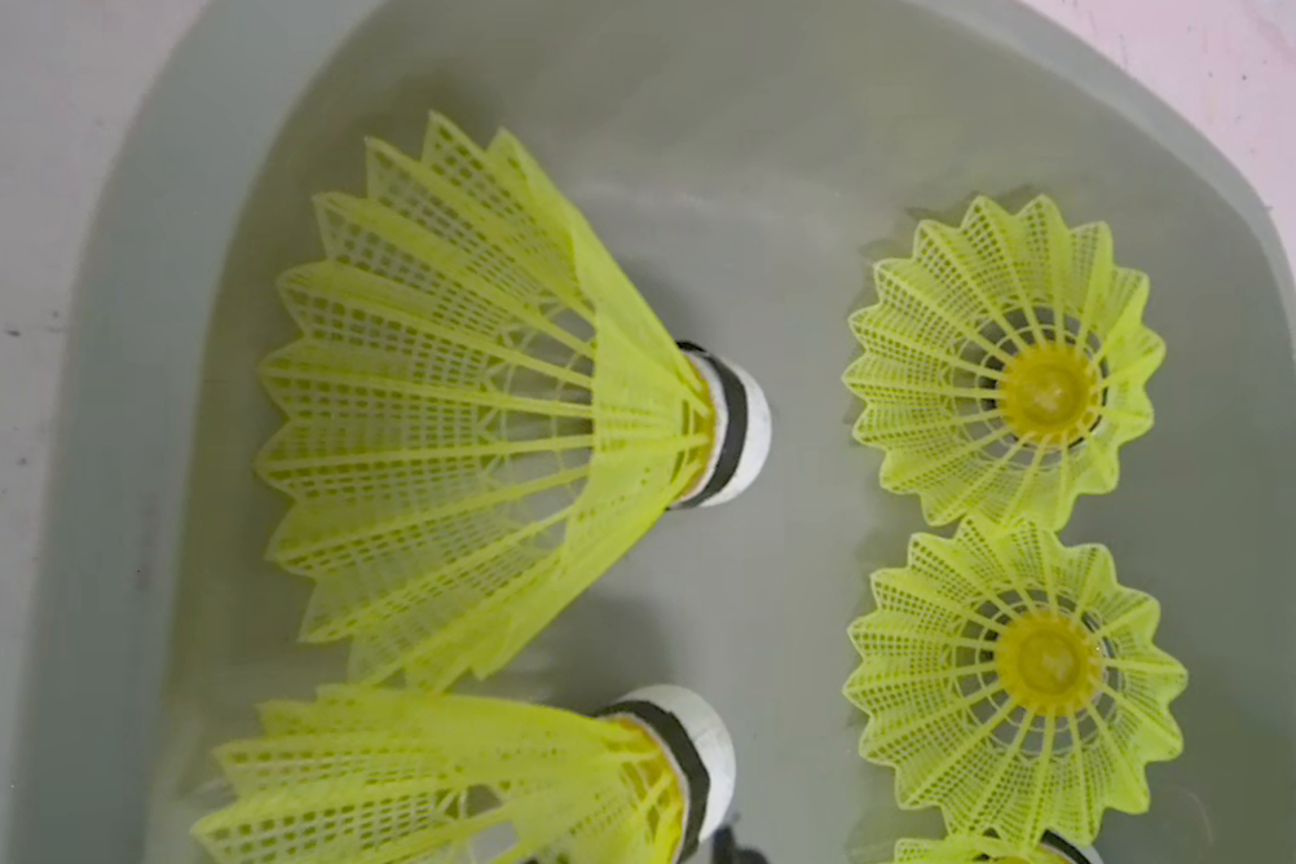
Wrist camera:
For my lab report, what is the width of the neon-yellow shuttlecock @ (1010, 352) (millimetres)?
58 millimetres

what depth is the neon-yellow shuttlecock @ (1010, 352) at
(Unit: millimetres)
193 millimetres

